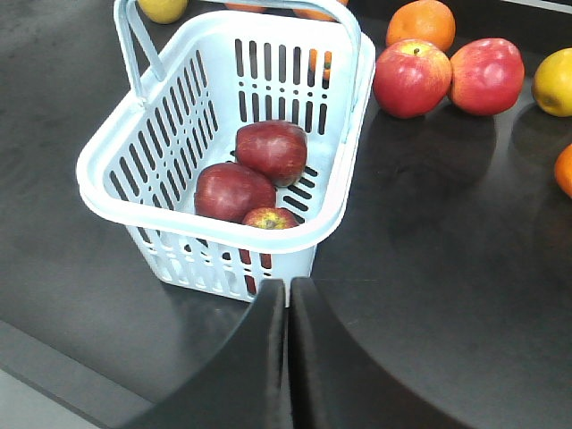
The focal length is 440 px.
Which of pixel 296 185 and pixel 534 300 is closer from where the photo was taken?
pixel 534 300

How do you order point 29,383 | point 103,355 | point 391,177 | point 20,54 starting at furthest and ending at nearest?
point 20,54 > point 391,177 > point 103,355 > point 29,383

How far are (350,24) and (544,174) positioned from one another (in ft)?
1.15

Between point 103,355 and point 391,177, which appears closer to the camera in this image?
point 103,355

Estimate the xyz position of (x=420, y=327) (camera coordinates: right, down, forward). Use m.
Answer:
(0.118, 0.110, 0.398)

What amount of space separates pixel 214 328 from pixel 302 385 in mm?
334

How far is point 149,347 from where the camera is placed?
387 mm

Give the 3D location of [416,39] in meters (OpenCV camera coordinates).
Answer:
(0.159, -0.203, 0.556)

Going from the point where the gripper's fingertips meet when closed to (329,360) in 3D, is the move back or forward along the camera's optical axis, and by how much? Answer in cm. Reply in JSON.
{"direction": "back", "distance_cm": 4.2}

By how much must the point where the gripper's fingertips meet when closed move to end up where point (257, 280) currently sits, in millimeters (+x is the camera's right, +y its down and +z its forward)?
(-24, 33, 243)

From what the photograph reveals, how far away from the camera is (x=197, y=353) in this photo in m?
0.38

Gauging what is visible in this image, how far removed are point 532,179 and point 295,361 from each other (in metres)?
0.51

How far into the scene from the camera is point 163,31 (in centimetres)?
73.9

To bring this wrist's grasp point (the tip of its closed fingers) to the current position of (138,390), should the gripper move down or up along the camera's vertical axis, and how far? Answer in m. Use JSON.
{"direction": "down", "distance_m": 0.120}

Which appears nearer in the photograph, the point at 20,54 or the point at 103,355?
the point at 103,355

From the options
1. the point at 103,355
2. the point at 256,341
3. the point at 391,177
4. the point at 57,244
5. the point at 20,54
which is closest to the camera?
the point at 256,341

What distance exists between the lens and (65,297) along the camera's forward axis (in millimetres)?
416

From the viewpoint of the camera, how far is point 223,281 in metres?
0.38

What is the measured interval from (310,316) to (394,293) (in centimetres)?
34.2

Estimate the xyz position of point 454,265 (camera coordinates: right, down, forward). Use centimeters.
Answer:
(16.2, 6.1, 43.7)

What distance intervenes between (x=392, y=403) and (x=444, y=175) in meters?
0.49

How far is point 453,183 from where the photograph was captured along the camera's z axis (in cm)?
50.9

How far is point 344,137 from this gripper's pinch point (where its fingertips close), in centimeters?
23.9

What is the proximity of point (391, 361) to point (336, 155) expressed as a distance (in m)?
0.18

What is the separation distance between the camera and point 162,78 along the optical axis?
402 mm

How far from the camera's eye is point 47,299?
41.4 cm

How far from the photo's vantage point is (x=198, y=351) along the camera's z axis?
0.39 m
